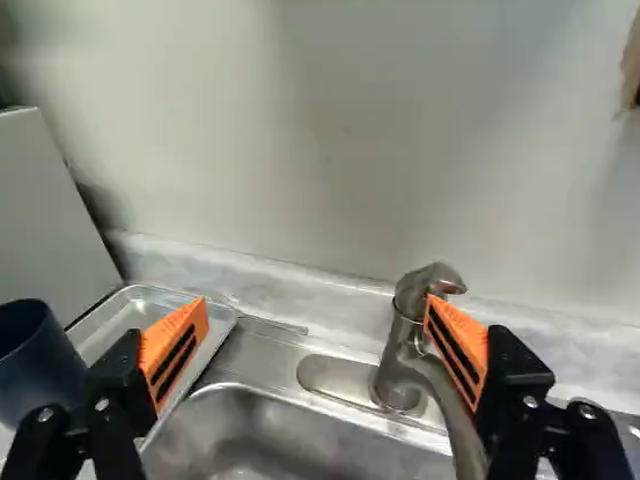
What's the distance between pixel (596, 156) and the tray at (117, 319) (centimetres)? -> It's about 66.1 cm.
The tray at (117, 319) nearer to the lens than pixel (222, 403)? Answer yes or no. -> No.
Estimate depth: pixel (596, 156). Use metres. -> The depth is 0.257 m.
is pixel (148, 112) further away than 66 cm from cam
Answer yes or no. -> No.
